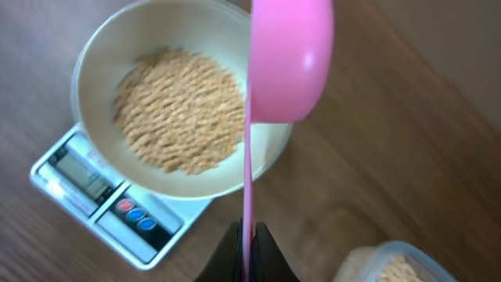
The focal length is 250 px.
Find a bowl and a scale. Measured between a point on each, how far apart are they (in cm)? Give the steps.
Bowl: pixel (202, 26), depth ≈ 23.0 cm
Scale: pixel (139, 222), depth ≈ 25.2 cm
Offset in the image plane ≈ 19.7 cm
Depth offset = 25.2 - 23.0 = 2.2 cm
Total distance = √(offset in the image plane² + depth offset²) = √(19.7² + 2.2²) = 19.8 cm
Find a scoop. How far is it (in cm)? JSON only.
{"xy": [291, 23], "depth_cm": 10.4}
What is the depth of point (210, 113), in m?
0.250
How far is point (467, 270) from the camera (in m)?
0.366
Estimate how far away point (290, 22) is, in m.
0.104
